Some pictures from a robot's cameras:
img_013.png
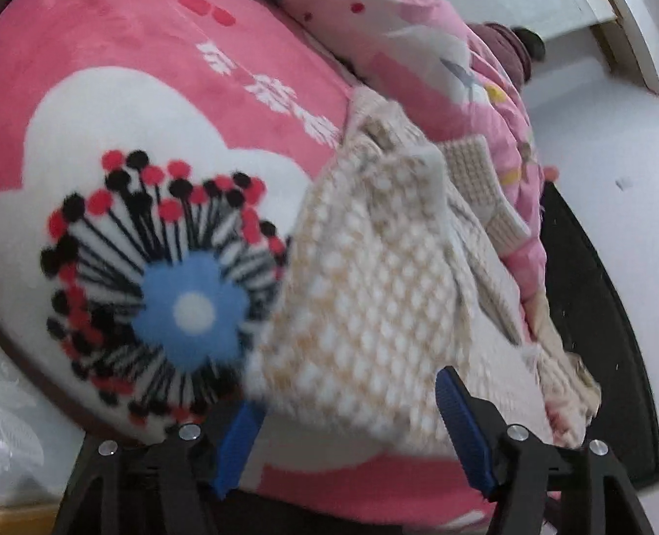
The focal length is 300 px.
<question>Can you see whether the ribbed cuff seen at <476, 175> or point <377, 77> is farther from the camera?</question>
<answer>point <377, 77></answer>
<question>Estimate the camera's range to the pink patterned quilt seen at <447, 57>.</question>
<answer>395 mm</answer>
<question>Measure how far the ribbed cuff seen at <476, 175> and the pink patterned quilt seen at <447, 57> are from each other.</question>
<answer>234 mm</answer>
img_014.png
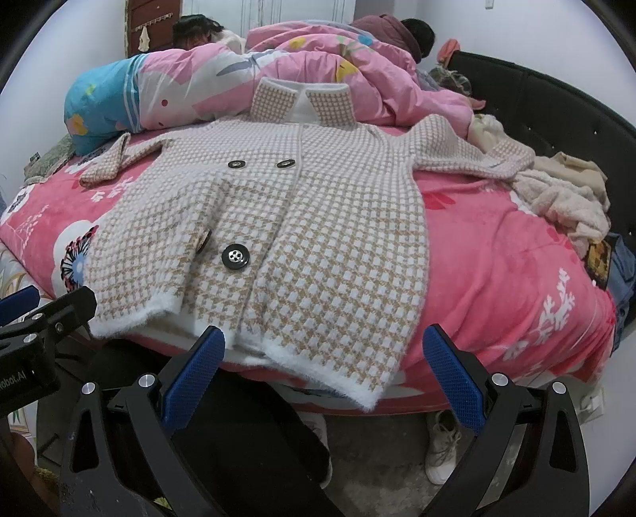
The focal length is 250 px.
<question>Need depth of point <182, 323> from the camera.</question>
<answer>144 mm</answer>
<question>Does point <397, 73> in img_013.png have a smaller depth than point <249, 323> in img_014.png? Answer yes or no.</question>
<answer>no</answer>
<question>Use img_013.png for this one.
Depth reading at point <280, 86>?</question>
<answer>223 mm</answer>
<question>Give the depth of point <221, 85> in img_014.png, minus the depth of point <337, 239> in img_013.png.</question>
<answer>244 mm</answer>
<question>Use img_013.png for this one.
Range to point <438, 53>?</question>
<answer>389 mm</answer>
